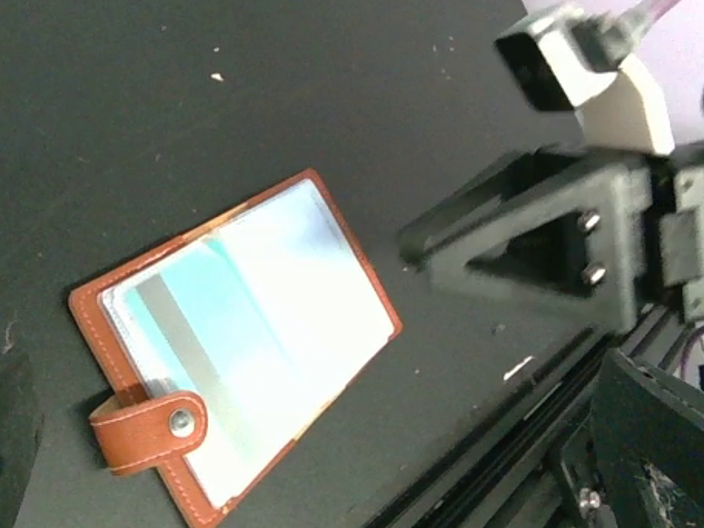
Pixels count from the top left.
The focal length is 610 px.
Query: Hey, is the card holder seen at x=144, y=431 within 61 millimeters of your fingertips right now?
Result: no
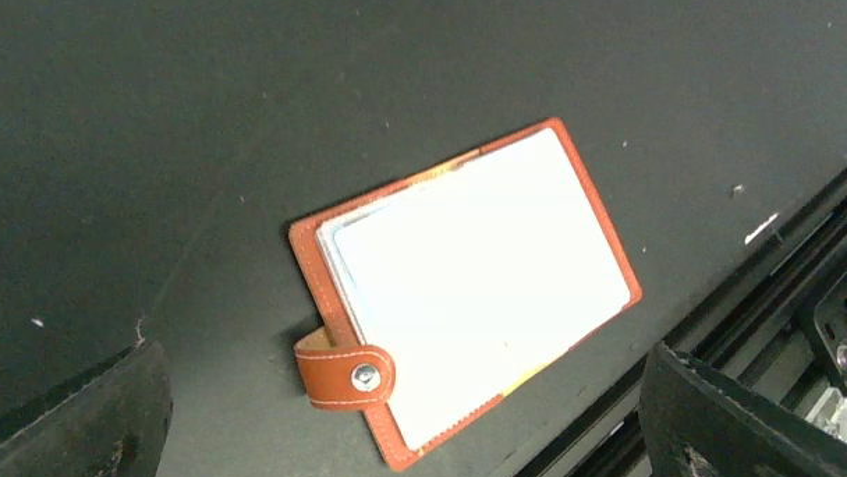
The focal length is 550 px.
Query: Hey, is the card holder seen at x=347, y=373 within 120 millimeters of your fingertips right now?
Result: yes
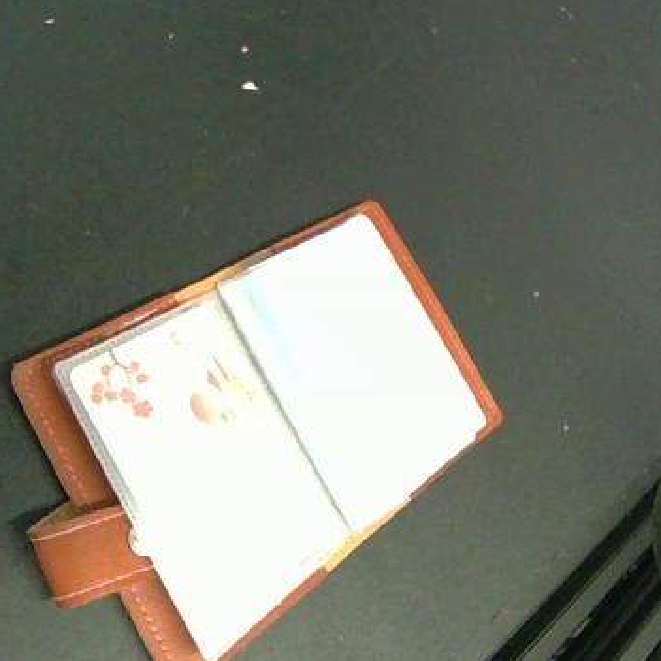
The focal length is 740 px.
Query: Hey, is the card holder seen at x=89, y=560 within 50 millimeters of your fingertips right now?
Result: no
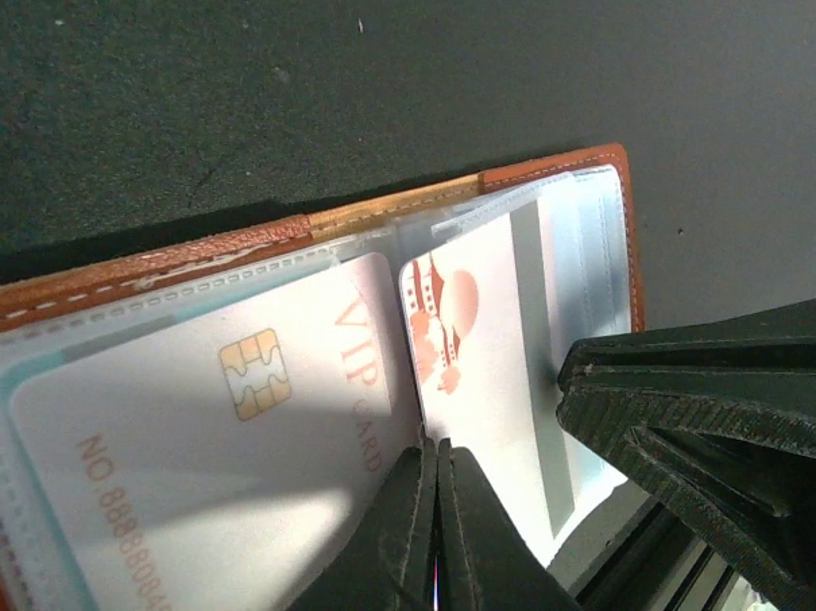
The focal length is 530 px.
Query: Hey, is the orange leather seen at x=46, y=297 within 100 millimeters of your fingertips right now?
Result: yes
